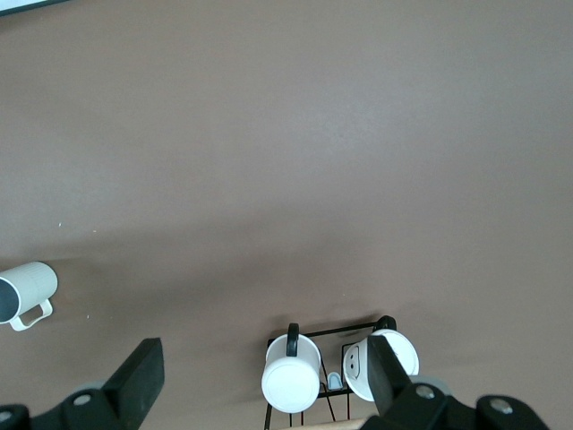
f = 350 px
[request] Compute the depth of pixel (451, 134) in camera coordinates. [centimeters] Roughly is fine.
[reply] approximately 59cm
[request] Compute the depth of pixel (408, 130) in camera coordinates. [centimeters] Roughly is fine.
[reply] approximately 59cm
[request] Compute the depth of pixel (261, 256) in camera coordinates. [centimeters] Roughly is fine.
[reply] approximately 63cm
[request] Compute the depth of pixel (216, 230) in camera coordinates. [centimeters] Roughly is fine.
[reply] approximately 63cm
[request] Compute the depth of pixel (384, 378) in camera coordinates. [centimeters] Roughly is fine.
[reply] approximately 12cm
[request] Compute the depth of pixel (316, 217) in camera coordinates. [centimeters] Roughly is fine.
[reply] approximately 62cm
